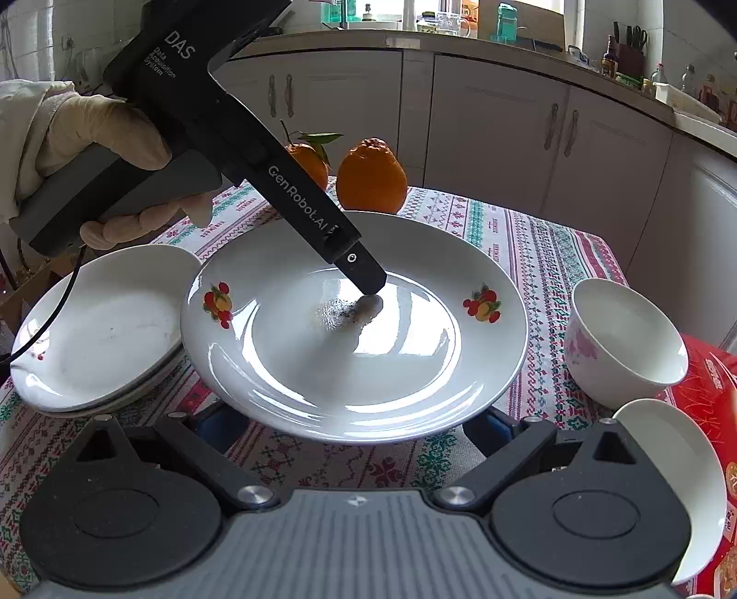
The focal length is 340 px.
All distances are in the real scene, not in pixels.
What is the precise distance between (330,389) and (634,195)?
1.117 metres

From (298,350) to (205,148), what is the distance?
0.104m

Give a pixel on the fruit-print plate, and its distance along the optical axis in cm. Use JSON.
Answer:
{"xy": [350, 332], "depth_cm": 17.0}

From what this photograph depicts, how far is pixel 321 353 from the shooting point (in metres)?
0.161

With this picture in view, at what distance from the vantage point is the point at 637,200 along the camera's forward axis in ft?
2.447

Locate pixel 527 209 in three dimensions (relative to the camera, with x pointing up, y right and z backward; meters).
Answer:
(0.324, 0.517, -0.915)

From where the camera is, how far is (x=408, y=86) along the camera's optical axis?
0.789 meters

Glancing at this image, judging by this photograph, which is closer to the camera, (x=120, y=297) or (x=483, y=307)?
(x=483, y=307)

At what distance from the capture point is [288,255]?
0.195m

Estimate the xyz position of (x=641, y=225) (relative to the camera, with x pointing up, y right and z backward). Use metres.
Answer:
(0.289, 0.907, -0.783)

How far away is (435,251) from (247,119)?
134 mm

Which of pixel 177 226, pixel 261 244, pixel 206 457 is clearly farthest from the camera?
pixel 177 226

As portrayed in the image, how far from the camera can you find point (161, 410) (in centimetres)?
18.8

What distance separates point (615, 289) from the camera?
8.72 inches

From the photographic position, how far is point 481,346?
0.158 meters

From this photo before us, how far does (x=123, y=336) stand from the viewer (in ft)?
0.723

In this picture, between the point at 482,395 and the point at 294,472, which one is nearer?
the point at 482,395

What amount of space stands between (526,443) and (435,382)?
7.5 cm
